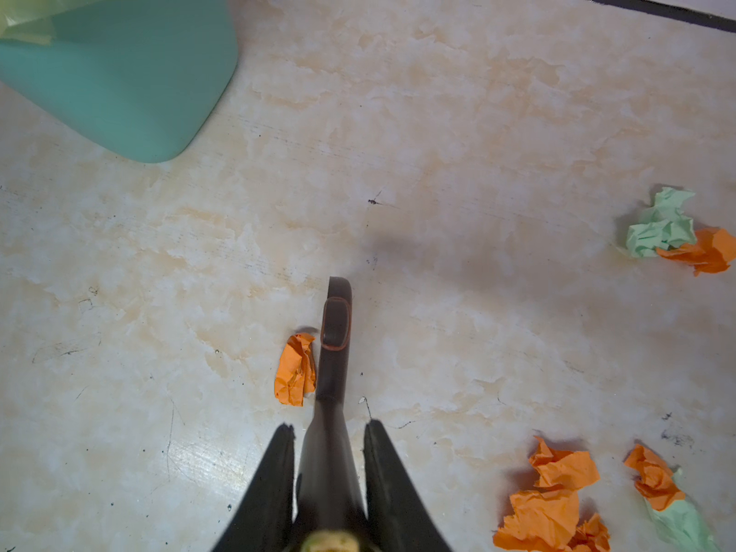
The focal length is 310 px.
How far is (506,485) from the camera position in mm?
292

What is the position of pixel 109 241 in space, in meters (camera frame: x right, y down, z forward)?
(-0.269, -0.033, 0.289)

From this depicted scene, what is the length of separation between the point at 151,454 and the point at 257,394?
0.351 ft

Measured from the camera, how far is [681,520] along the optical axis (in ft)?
0.98

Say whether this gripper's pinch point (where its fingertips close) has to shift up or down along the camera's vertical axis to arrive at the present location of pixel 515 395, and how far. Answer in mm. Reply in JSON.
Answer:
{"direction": "down", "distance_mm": 53}

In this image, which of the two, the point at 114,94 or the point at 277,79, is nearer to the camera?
the point at 114,94

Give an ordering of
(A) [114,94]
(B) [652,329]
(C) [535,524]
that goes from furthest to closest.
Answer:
(B) [652,329] > (C) [535,524] > (A) [114,94]

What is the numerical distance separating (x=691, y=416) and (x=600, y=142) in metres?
0.25

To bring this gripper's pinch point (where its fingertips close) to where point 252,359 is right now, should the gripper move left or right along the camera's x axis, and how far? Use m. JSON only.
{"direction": "left", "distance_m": 0.098}

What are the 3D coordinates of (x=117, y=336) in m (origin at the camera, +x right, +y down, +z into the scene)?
(-0.246, 0.056, 0.276)

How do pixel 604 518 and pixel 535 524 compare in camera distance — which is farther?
pixel 604 518

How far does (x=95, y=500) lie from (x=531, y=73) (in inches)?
23.15

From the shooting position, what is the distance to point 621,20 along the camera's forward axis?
1.233ft

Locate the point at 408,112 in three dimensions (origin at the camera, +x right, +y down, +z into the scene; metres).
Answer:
(0.042, -0.167, 0.338)

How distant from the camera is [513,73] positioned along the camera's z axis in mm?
355

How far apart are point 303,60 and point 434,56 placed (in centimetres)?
14.8

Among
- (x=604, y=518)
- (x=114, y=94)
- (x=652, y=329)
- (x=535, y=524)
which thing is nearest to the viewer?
(x=114, y=94)

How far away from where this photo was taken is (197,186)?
30.5 cm

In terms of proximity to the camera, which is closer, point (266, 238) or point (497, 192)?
point (266, 238)

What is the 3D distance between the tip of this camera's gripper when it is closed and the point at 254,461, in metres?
0.23

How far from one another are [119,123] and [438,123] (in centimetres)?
30.5

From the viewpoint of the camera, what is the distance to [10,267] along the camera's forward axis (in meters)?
0.28

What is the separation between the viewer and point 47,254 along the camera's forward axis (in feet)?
0.92

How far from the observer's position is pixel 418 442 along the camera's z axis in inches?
11.38

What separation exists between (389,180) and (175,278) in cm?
23.8

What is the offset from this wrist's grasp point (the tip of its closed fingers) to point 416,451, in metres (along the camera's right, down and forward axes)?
(0.054, 0.098, 0.193)

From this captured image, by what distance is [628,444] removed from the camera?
1.003ft
